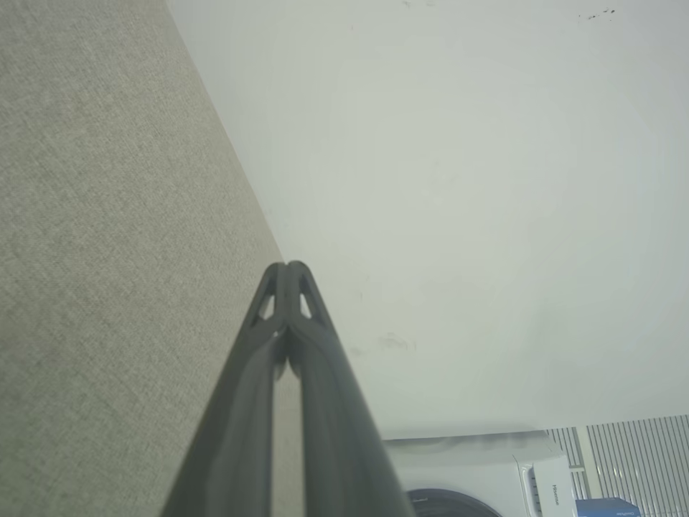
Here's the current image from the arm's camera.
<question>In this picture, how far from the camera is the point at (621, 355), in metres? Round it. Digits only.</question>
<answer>0.92</answer>
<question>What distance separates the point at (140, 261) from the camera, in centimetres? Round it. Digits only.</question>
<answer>19</answer>
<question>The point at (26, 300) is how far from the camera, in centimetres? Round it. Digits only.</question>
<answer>13</answer>
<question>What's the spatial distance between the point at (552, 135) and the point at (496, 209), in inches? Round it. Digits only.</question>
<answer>6</answer>
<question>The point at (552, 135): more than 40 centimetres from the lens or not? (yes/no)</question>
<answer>yes</answer>
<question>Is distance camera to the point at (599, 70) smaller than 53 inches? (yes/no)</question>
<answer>yes</answer>
